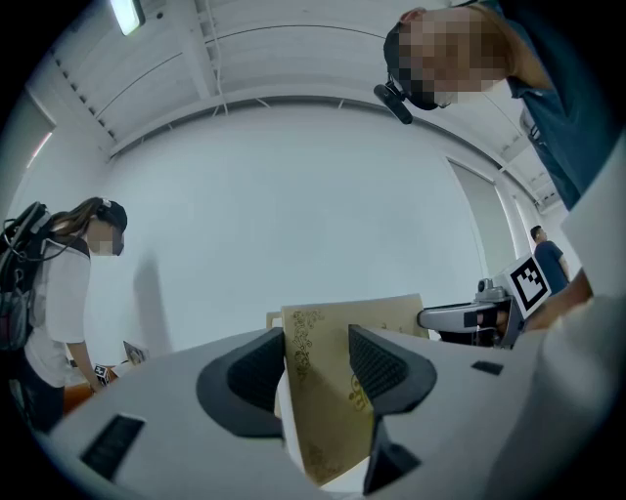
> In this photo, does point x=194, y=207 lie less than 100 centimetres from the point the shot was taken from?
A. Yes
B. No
A. Yes
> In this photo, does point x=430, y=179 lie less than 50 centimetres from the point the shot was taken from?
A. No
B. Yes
A. No
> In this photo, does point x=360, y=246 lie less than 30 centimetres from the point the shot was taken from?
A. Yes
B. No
B. No
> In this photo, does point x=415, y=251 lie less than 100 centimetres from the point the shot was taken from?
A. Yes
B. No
A. Yes
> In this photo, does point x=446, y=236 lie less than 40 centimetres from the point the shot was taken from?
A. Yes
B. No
B. No
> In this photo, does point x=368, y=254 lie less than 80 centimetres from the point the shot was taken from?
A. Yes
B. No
A. Yes
